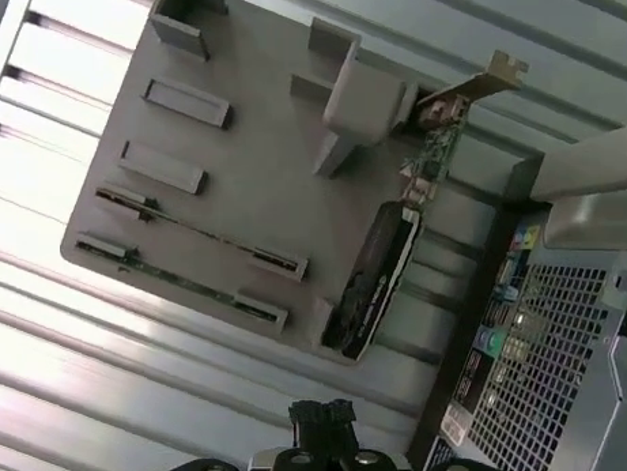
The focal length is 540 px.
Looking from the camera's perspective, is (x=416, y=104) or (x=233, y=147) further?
(x=233, y=147)

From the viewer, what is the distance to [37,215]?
362mm

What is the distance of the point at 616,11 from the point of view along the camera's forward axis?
387mm

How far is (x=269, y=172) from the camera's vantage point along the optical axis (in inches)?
14.18

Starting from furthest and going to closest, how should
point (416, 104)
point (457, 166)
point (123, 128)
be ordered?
point (457, 166), point (123, 128), point (416, 104)

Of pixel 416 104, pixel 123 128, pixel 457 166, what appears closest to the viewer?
pixel 416 104

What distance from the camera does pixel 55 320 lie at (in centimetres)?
36.2

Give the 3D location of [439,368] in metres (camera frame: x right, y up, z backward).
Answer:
(0.085, -0.089, -0.359)

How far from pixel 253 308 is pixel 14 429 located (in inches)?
7.55

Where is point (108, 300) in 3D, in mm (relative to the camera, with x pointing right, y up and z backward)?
(-142, -45, -363)

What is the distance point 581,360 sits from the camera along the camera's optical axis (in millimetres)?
240

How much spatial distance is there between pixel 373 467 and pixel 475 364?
0.262m

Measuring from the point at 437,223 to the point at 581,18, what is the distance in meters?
0.177

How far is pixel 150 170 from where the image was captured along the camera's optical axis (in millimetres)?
346

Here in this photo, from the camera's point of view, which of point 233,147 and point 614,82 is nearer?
point 233,147

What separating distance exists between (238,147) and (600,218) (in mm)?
218

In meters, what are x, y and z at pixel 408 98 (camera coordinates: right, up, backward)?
(0.058, 0.083, -0.332)

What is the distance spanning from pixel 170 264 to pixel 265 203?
0.076 m

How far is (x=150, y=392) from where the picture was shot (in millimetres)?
364

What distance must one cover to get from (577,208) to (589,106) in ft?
0.421

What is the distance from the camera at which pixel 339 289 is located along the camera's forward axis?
14.15 inches

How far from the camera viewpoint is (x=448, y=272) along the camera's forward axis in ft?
1.241

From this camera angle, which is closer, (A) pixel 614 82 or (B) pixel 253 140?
(B) pixel 253 140
